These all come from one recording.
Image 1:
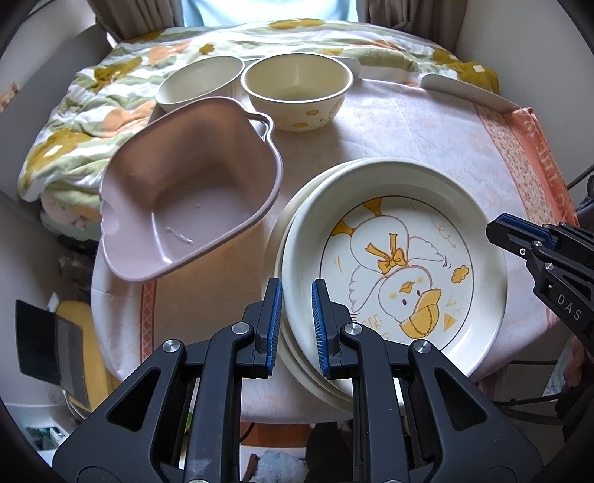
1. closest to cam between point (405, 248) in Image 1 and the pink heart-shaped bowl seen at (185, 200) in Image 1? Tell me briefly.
Point (405, 248) in Image 1 sits closer.
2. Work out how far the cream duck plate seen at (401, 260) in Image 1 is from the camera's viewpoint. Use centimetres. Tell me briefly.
That's 14.7 centimetres.
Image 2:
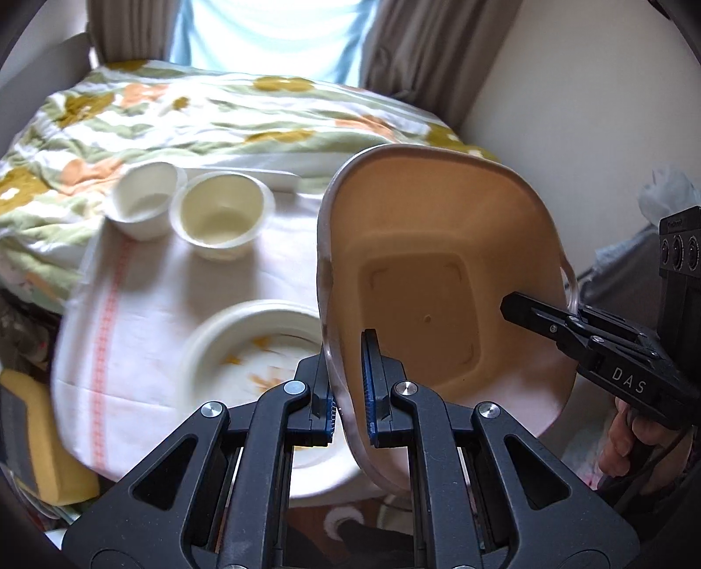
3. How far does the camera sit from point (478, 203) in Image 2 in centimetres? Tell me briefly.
14.9 centimetres from the camera.
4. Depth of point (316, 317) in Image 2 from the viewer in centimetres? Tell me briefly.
Around 25.3 centimetres.
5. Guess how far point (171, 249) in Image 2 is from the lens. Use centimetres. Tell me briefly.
The depth is 28.5 centimetres.
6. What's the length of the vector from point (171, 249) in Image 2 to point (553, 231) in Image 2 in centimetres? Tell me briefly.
I'd say 38.4 centimetres.
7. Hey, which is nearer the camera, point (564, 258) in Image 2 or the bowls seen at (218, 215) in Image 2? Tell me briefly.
Point (564, 258) in Image 2 is closest.
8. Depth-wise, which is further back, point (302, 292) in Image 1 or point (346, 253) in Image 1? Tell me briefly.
I think point (346, 253) in Image 1.
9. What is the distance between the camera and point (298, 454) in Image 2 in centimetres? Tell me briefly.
Maybe 21.3 centimetres.
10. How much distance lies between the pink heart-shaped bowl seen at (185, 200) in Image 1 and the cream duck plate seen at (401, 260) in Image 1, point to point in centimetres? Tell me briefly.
Just about 19.8 centimetres.
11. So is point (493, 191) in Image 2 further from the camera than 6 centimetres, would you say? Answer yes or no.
Yes.
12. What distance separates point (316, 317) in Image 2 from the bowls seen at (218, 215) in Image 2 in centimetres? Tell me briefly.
Approximately 18.6 centimetres.
